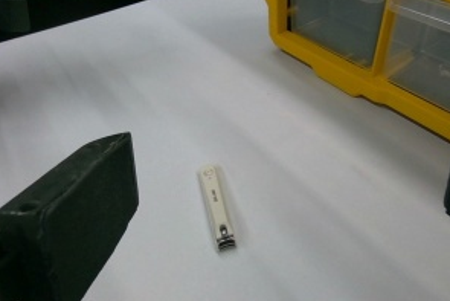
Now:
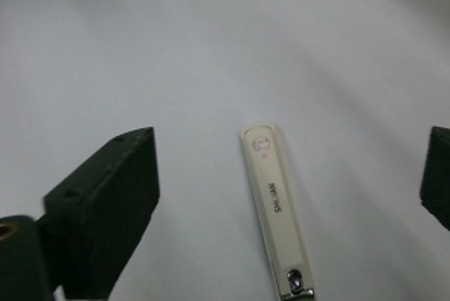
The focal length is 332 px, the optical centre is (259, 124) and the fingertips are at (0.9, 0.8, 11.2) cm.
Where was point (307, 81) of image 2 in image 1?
[236, 142]
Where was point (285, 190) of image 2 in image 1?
[220, 192]
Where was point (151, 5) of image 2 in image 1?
[143, 104]
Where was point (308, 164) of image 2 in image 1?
[236, 184]
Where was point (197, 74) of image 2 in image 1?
[171, 142]
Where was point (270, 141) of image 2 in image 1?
[213, 171]
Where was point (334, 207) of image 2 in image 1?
[248, 202]
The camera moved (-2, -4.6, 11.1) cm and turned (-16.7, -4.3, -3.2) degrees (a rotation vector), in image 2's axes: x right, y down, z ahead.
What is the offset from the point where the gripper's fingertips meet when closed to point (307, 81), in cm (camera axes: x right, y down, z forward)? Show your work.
Same point in image 1: (236, 142)
Lens distortion: small
Without the rotation = (236, 142) rotated by (16.7, 4.3, 3.2) degrees = (263, 43)
Parallax in x = 263 - 307 = -44 px
Pixels from centre = 263 - 259 = 4 px
Depth = (focal length * move right - pixels from centre * move ahead) / parallax = (332 * (-2) - 4 * 11.1) / (-44) = (-664 - 44.4) / (-44) = -708.4 / (-44) = 16.1 cm
Right of the camera = (x - centre x) * depth / focal length = (307 - 259) * 16.1 / 332 = 2.3 cm
Down from the camera = (y - centre y) * depth / focal length = (81 - 124) * 16.1 / 332 = -2.1 cm
From the fingertips = (right, down, depth) - fingertips = (2.3, -2.1, 16.1) - (0.9, 0.8, 11.2) = (1.4, -2.9, 4.9) cm
Would closing now pinch that exact spot? no
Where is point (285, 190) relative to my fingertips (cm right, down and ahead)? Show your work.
Same point in image 1: (220, 192)
Lens distortion: small
Without the rotation = (220, 192) rotated by (16.7, 4.3, 3.2) degrees = (245, 93)
Parallax in y = 93 - 190 = -97 px
Pixels from centre = 93 - 124 = -31 px
Depth = (focal length * move down - pixels from centre * move ahead) / parallax = (332 * (-4.6) - (-31) * 11.1) / (-97) = (-1527.2 - (-344.1)) / (-97) = -1183.1 / (-97) = 12.2 cm
Right of the camera = (x - centre x) * depth / focal length = (285 - 259) * 12.2 / 332 = 1.0 cm
Down from the camera = (y - centre y) * depth / focal length = (190 - 124) * 12.2 / 332 = 2.4 cm
From the fingertips = (right, down, depth) - fingertips = (1.0, 2.4, 12.2) - (0.9, 0.8, 11.2) = (0.1, 1.6, 1.0) cm
Would closing now pinch that exact spot? no
